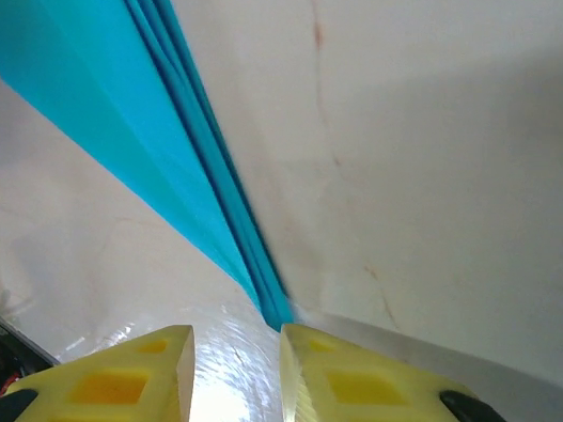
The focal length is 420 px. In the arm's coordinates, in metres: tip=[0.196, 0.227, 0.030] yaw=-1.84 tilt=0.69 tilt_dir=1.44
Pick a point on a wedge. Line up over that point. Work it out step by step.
Wedge: at (106, 78)
Going straight down, the gripper lands at: (284, 298)
Offset right in the picture ≈ -0.062 m
Offset up in the picture ≈ 0.044 m
Picture right, in the arm's axes = (cos(yaw), sin(yaw)) = (cos(-1.84), sin(-1.84)) = (-0.266, -0.964)
Picture up, in the arm's axes = (-sin(yaw), cos(yaw)) = (0.964, -0.266)
Move = offset right · picture right + offset up · picture up = -0.062 · (-0.266, -0.964) + 0.044 · (0.964, -0.266) = (0.059, 0.048) m
Goal = tip + move = (0.196, 0.227) + (0.059, 0.048) = (0.255, 0.275) m
Distance to move = √(0.059² + 0.048²) = 0.076 m
Already lined up (within 0.02 m)? 0.076 ≥ 0.02, so no
